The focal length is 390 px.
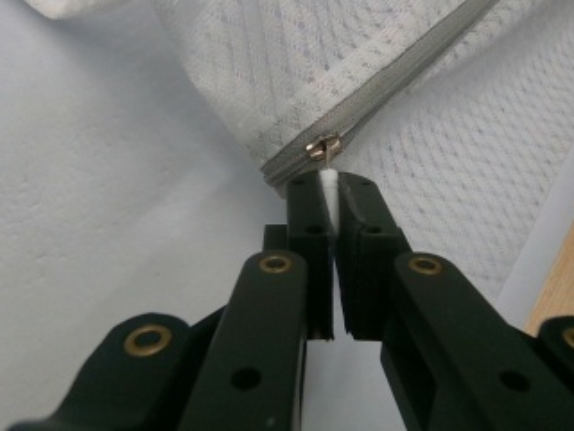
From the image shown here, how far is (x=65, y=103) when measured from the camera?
14.5 centimetres

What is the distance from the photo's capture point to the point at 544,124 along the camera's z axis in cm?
18.2

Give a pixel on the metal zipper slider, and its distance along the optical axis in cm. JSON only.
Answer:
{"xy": [321, 146], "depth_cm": 12.8}

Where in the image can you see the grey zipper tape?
(406,76)

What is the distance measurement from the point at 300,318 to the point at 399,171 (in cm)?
10.7

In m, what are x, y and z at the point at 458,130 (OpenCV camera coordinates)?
(0.076, -0.038, 0.168)

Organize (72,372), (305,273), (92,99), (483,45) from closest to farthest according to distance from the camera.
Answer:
(305,273), (72,372), (92,99), (483,45)

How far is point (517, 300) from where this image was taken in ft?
0.484

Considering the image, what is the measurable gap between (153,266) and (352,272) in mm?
71

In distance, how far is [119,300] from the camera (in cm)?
12.1

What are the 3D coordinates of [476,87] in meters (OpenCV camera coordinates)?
(0.089, -0.060, 0.179)

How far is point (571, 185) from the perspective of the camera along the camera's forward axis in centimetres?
17.4

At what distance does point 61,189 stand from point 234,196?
0.057 metres

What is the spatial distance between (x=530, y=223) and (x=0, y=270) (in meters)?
0.194

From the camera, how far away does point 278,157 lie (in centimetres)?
12.2

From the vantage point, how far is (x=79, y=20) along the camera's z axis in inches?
6.39

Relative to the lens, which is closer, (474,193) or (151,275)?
(151,275)

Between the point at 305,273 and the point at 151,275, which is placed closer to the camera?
the point at 305,273

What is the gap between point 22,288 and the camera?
11.8 centimetres
